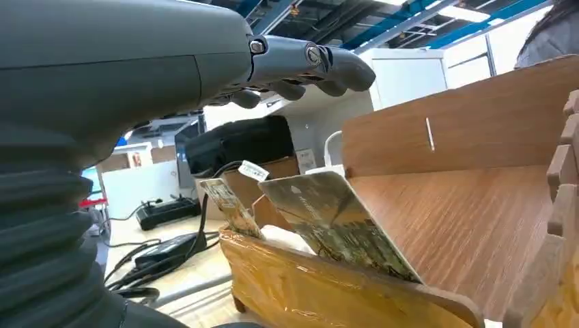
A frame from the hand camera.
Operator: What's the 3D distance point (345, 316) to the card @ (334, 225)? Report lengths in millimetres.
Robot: 44
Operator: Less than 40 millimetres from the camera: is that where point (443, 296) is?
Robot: nope
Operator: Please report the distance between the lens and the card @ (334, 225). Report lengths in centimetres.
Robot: 10.5
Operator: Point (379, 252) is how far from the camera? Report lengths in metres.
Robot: 0.098
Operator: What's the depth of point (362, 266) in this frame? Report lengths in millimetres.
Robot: 112
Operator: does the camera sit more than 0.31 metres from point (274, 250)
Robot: nope
